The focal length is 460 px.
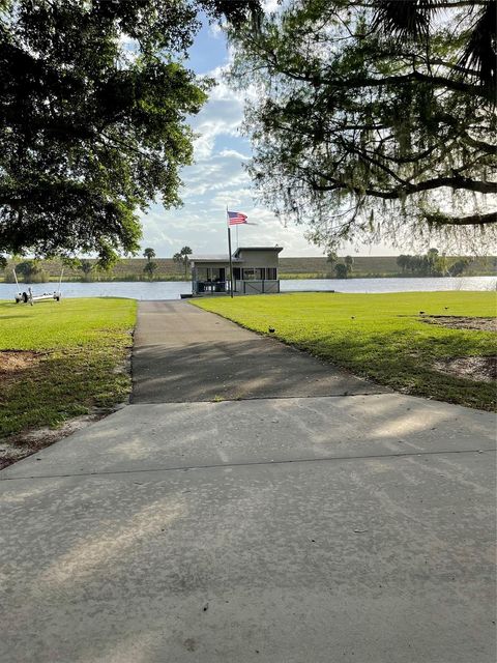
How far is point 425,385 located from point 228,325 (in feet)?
26.8

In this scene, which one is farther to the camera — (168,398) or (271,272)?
(271,272)

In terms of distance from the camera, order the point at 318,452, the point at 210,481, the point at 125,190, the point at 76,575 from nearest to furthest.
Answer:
the point at 76,575 → the point at 210,481 → the point at 318,452 → the point at 125,190

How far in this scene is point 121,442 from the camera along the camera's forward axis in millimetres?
3844

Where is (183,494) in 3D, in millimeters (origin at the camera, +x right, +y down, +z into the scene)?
(-408, 1029, 2881)

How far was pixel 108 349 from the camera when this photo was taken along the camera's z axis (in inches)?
356

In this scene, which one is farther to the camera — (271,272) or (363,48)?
(271,272)

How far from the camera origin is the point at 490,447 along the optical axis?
3.69 meters

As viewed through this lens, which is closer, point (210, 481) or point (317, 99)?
point (210, 481)

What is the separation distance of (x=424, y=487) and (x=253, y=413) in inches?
80.7

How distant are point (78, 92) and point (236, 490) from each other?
7093 millimetres

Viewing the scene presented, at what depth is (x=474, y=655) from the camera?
1672 mm

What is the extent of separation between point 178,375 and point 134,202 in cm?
489

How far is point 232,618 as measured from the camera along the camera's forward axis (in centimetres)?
184

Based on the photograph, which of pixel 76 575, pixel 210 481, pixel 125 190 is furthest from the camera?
pixel 125 190

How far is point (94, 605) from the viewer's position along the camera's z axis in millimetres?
1916

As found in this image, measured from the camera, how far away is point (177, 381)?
20.5ft

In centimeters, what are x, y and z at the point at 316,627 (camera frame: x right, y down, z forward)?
(27, 116, 180)

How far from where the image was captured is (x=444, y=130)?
8.34 m

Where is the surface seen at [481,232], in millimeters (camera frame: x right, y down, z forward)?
(6189, -2621, 12102)

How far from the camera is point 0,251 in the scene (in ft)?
29.9

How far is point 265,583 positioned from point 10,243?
8529 millimetres

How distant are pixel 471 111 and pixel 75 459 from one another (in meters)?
8.32
